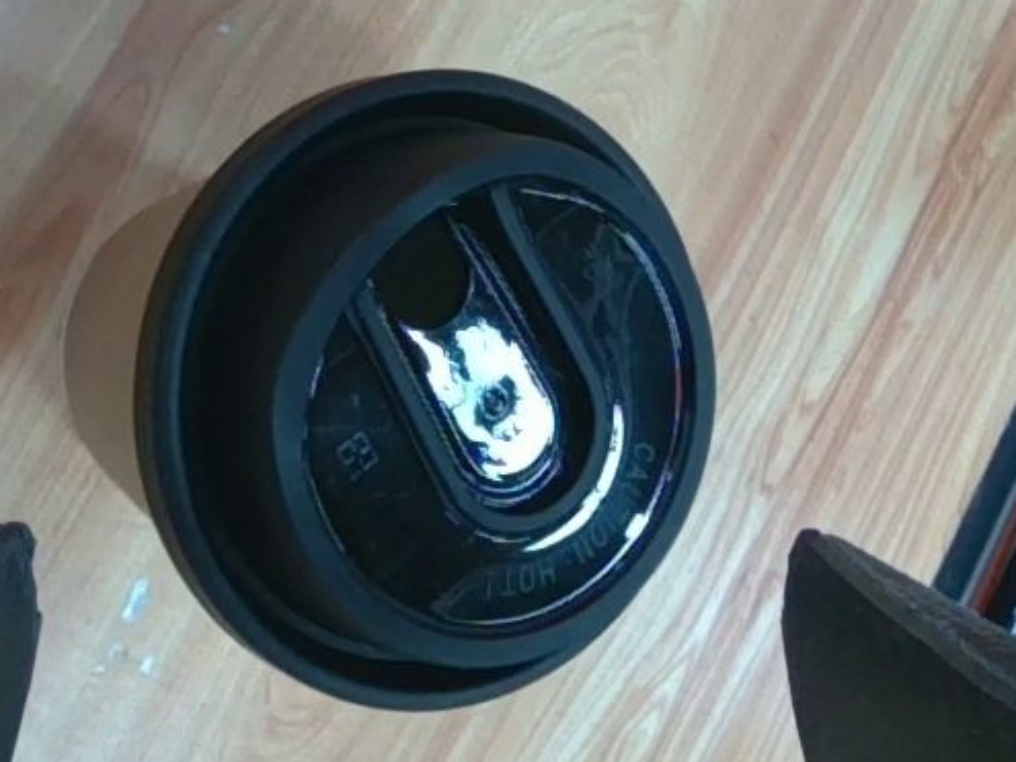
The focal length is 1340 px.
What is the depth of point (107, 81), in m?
0.256
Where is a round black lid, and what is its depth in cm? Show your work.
Location: (427, 356)
Edges: (423, 74), (423, 705)
Apparent size = 705 − 74 = 631 px
Physical size ≈ 8.6 cm
Distance = focal length × physical size / apparent size = 1340 × 8.6 / 631 = 18.3 cm
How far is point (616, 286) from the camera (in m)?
0.184
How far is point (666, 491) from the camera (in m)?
0.192
